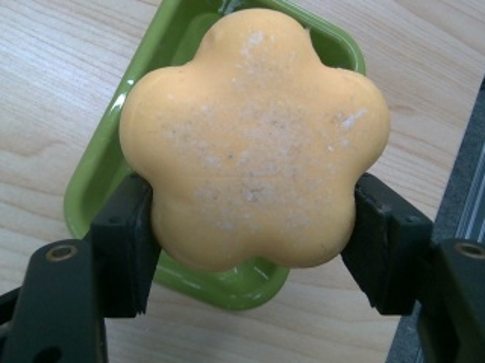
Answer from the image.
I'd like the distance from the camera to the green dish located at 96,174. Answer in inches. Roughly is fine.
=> Seen from the camera, the green dish located at 96,174 lies at a depth of 5 in.
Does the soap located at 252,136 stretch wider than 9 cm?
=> No.
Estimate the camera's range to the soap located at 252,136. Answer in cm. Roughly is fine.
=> Measured from the camera, the soap located at 252,136 is 7 cm away.
